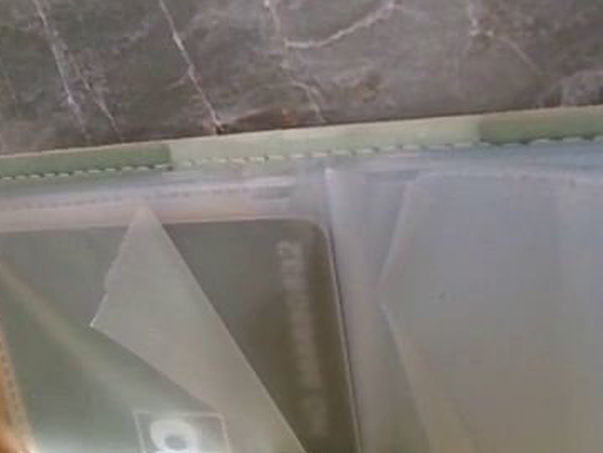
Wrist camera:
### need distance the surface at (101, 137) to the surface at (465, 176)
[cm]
5.5 cm

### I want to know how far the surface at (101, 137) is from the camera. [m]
0.100 m

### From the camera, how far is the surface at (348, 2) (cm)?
7.8 cm

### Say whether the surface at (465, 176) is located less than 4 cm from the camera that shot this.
no

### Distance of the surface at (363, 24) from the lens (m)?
0.078 m

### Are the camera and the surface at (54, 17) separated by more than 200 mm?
no

